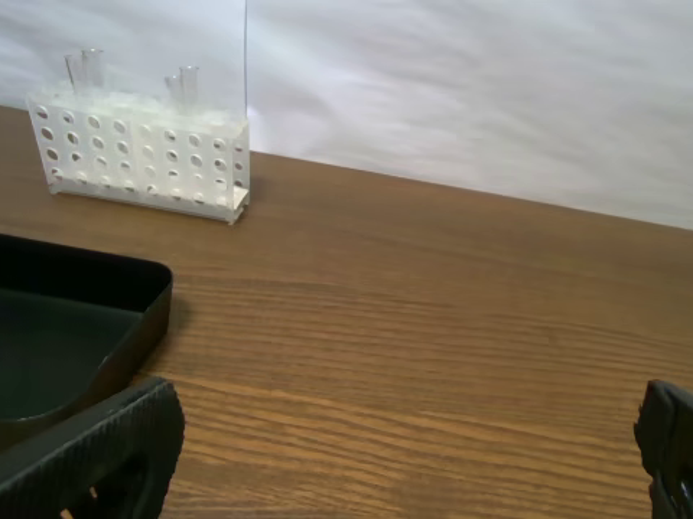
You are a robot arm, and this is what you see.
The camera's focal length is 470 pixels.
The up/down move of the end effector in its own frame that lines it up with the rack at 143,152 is 39 mm down.
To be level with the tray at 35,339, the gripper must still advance 163 mm.
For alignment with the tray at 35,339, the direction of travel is left.
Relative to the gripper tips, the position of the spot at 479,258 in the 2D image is higher.
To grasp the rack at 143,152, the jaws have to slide left.
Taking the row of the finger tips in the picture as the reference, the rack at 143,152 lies above it.
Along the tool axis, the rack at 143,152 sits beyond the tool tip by 347 mm.
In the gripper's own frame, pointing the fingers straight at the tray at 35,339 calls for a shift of 242 mm left and 111 mm down.
